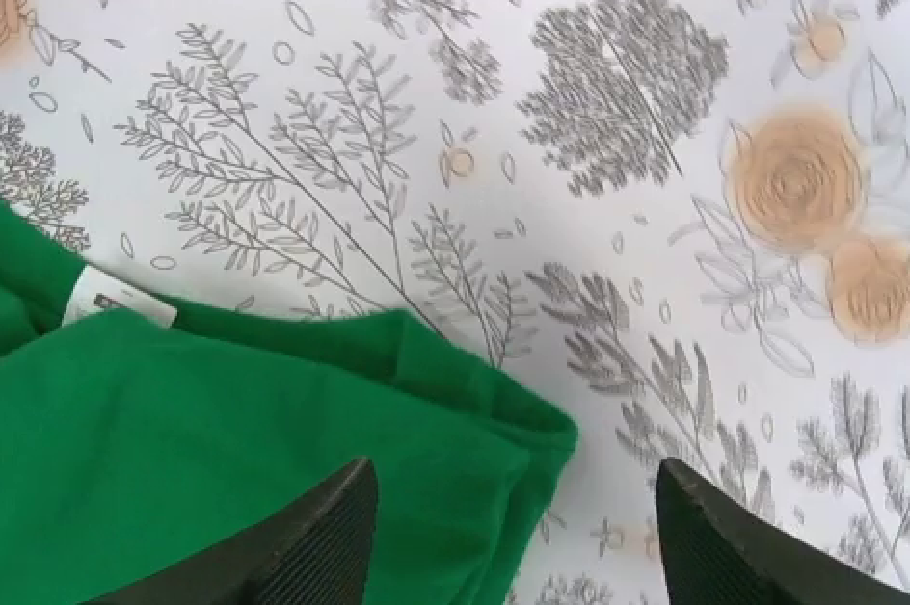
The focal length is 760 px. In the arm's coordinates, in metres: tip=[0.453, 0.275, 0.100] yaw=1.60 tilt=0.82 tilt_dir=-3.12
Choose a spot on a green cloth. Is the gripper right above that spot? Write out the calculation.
Green cloth: pixel (81, 455)
Spot straight below the gripper: (514, 439)
Offset right in the picture ≈ -0.107 m
Offset up in the picture ≈ -0.002 m
Picture right, in the arm's axes = (cos(yaw), sin(yaw)) = (cos(1.60), sin(1.60)) = (-0.029, 1.000)
Picture up, in the arm's axes = (-sin(yaw), cos(yaw)) = (-1.000, -0.029)
Move = offset right * picture right + offset up * picture up = -0.107 * (-0.029, 1.000) + (-0.002) * (-1.000, -0.029) = (0.005, -0.107) m
New position = tip + move = (0.453, 0.275) + (0.005, -0.107) = (0.458, 0.168) m
Distance to move = sqrt(0.005^2 + (-0.107)^2) = 0.107 m
Lined up (within 0.02 m)? 0.107 >= 0.02, so no
